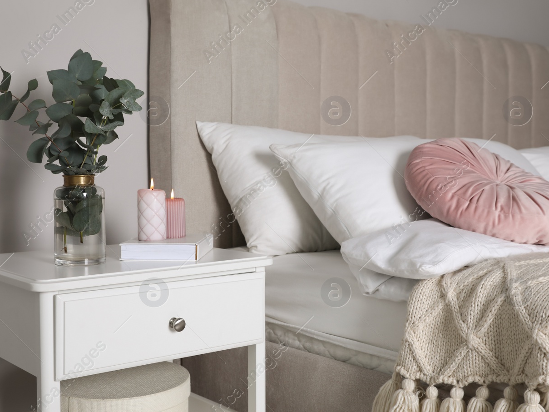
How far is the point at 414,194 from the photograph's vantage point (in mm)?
1342

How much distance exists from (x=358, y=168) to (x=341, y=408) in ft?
1.84

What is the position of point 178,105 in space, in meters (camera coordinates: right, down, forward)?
(-0.26, -0.27, 1.57)

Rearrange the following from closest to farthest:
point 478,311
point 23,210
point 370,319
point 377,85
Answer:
point 478,311
point 370,319
point 23,210
point 377,85

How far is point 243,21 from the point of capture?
1.69m

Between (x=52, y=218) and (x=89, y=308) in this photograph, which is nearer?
(x=89, y=308)

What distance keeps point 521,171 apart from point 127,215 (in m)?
1.02

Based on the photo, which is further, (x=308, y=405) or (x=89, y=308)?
(x=308, y=405)

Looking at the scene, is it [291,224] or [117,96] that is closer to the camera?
[117,96]

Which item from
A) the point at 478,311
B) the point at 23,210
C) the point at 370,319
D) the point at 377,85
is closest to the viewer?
the point at 478,311

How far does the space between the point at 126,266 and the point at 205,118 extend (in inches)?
25.7

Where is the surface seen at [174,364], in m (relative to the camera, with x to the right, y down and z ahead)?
(-0.22, 0.35, 1.28)

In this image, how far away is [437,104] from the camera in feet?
7.37

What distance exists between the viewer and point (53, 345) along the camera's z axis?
971mm

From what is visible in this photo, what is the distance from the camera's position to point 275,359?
4.59 feet

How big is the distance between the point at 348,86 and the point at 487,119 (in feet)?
2.61

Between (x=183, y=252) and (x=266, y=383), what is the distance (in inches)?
18.7

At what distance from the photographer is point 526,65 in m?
2.56

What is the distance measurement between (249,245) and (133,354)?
0.55 meters

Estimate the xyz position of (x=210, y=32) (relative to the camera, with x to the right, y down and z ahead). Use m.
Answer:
(-0.18, -0.48, 1.63)

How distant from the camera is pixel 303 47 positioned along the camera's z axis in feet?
5.99

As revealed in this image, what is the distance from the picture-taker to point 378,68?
2041 mm

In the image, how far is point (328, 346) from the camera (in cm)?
130
